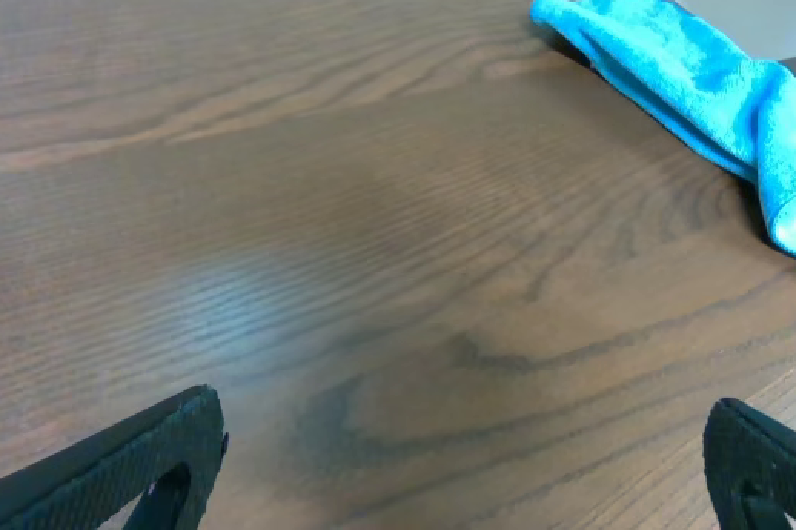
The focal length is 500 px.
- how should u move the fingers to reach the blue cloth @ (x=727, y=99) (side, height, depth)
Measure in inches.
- Right by 7.7 inches, then up by 0.8 inches, then forward by 12.3 inches
